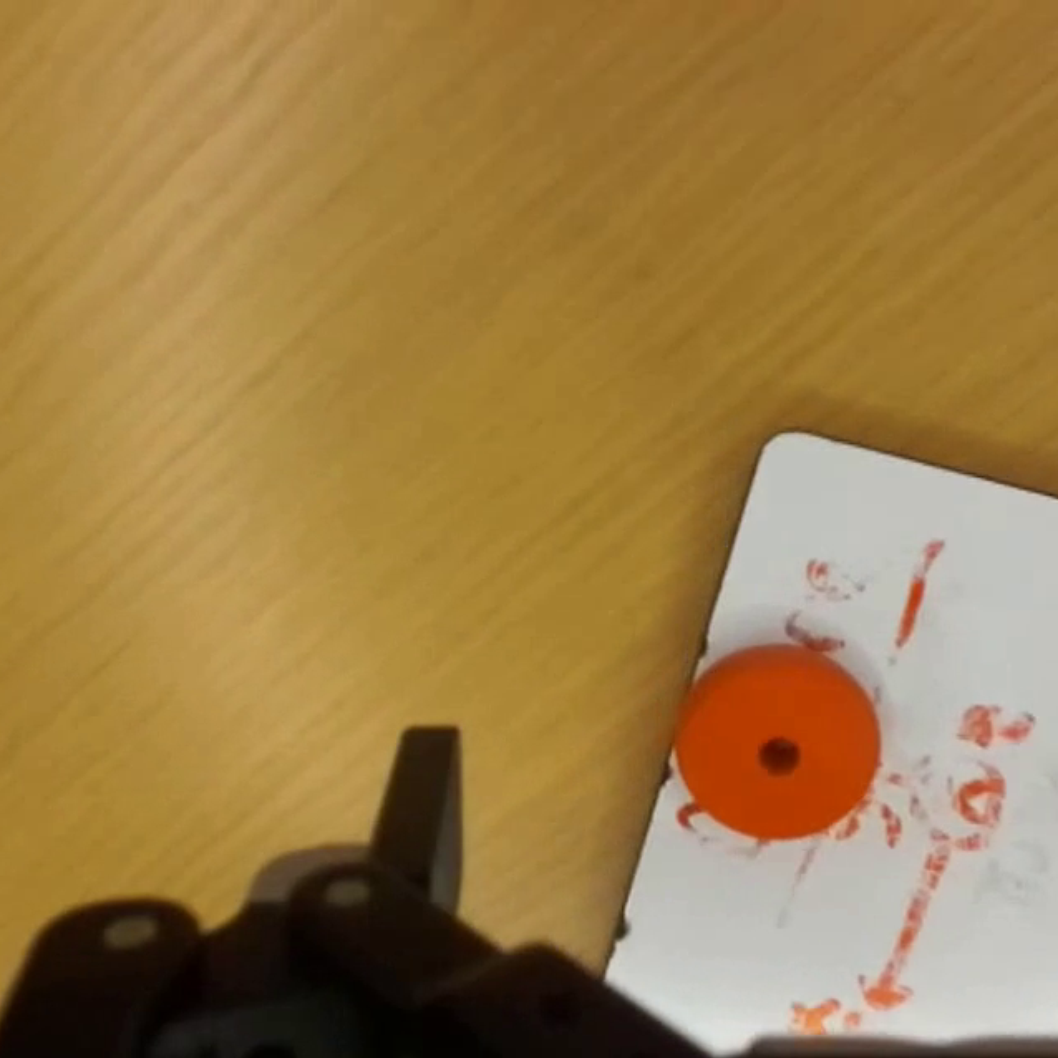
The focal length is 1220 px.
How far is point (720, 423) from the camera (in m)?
0.223
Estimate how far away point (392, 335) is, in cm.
22.3
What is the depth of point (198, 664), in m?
0.246
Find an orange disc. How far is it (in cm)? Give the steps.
Position in the image: (780, 723)
Edge pixels: (675, 742), (879, 742)
Size in the image = 879 − 675 = 204 px
Actual size ≈ 3.7 cm
Distance = focal length × actual size / size in the image = 1220 × 3.7 / 204 = 22.1 cm
